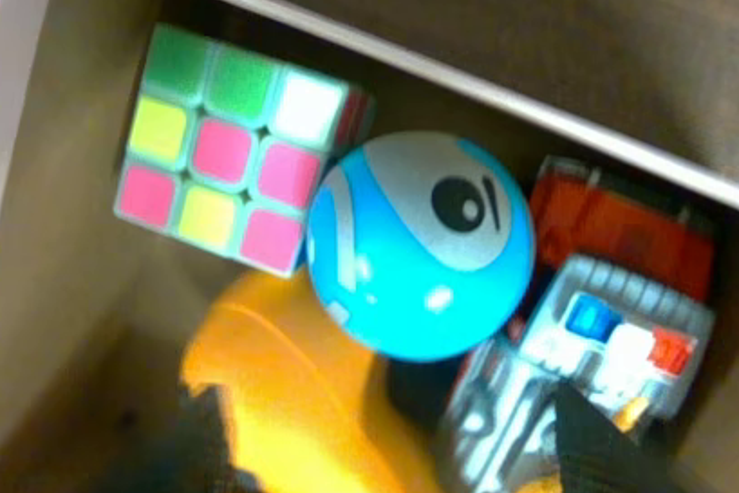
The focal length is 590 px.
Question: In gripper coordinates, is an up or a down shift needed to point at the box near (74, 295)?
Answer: Down.

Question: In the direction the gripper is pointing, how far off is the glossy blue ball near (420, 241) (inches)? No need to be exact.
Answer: About 2 inches.

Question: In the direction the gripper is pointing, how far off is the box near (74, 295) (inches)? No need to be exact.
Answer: About 3 inches.

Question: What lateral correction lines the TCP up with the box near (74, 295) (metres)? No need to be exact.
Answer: 0.10 metres to the left.

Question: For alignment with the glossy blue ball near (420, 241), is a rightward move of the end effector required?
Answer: Yes.

